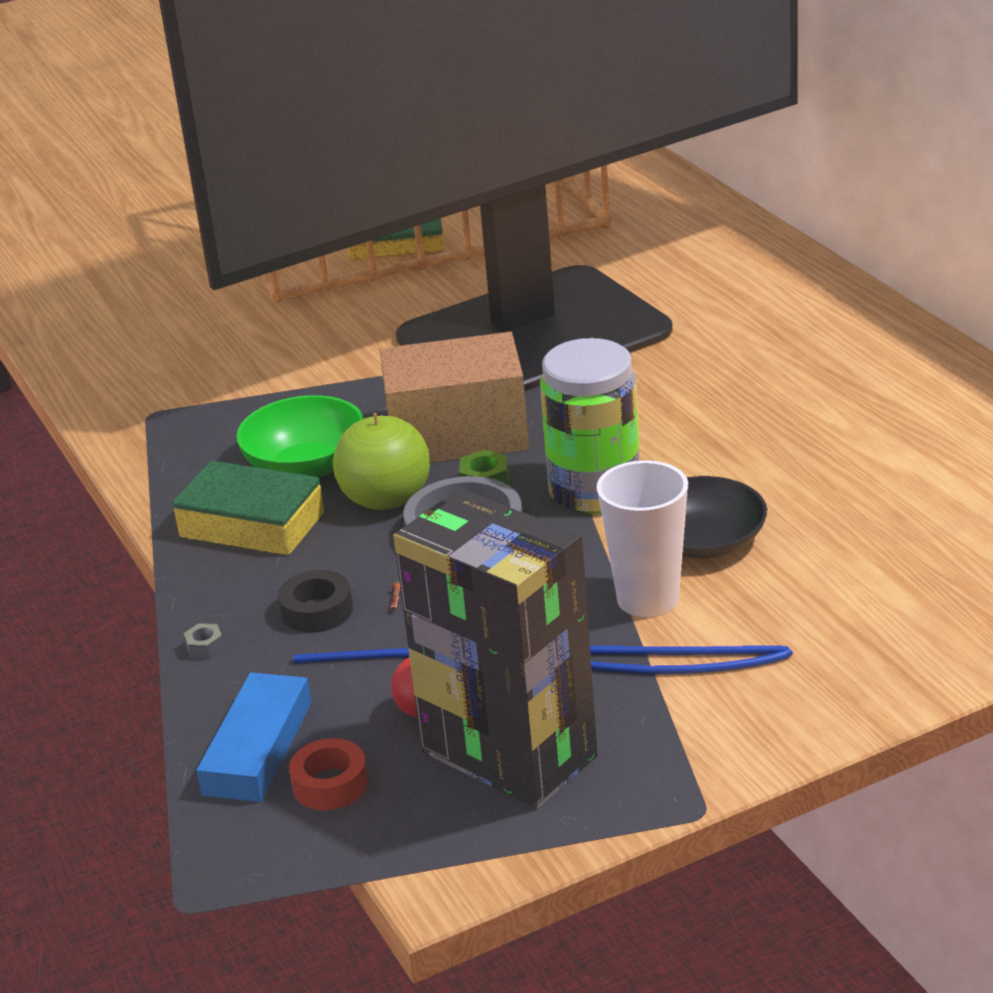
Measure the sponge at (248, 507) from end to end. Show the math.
Physical span ≈ 11.4 cm
Opposite edges: (178, 496), (318, 518)
Apparent span = √((318 − 178)² + (518 − 496)²) = 142 px
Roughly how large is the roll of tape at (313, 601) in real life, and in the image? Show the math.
Physical span ≈ 5.3 cm
Opposite edges: (280, 606), (351, 596)
Apparent span = √((351 − 280)² + (606 − 596)²) = 72 px
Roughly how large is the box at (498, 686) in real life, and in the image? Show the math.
Physical span ≈ 19.9 cm
Opposite edges: (485, 498), (506, 793)
Apparent span = √((506 − 485)² + (793 − 498)²) = 296 px
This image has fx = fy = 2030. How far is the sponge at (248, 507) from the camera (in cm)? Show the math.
Distance = focal length × physical span / apparent span = 2030 × 11.4 / 142 = 163.0 cm
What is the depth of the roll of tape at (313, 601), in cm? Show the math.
Distance = focal length × physical span / apparent span = 2030 × 5.3 / 72 = 149.4 cm
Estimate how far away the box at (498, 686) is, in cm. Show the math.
Distance = focal length × physical span / apparent span = 2030 × 19.9 / 296 = 136.5 cm
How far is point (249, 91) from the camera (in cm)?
162.1
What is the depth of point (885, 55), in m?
1.796
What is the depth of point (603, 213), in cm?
206.2
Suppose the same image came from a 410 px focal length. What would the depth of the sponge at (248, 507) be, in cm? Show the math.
Distance = focal length × physical span / apparent span = 410 × 11.4 / 142 = 32.9 cm
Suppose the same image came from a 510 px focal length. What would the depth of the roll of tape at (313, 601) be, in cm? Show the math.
Distance = focal length × physical span / apparent span = 510 × 5.3 / 72 = 37.5 cm
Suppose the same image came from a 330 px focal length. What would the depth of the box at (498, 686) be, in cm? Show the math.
Distance = focal length × physical span / apparent span = 330 × 19.9 / 296 = 22.2 cm
